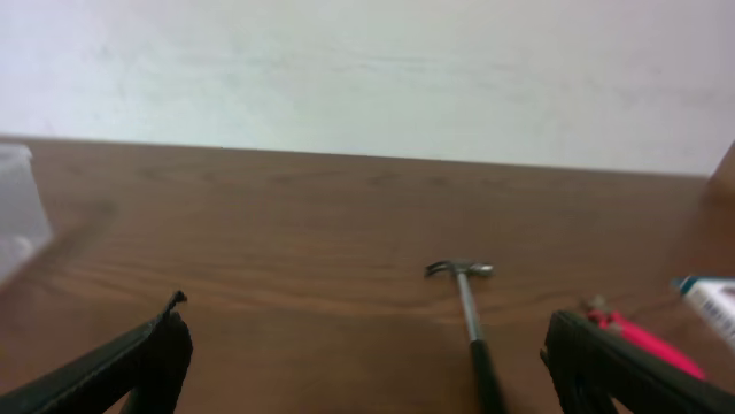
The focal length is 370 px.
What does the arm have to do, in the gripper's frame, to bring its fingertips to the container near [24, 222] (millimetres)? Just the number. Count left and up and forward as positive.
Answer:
329, -92, 243
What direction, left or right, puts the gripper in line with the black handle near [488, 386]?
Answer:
right
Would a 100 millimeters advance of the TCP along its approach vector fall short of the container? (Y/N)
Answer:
Y.
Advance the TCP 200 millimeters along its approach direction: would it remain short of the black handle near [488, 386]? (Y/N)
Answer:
N.
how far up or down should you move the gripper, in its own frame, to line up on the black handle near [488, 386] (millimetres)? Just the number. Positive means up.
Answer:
-152
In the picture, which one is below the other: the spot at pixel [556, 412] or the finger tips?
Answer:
The spot at pixel [556, 412].
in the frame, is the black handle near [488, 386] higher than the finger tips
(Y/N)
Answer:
N.
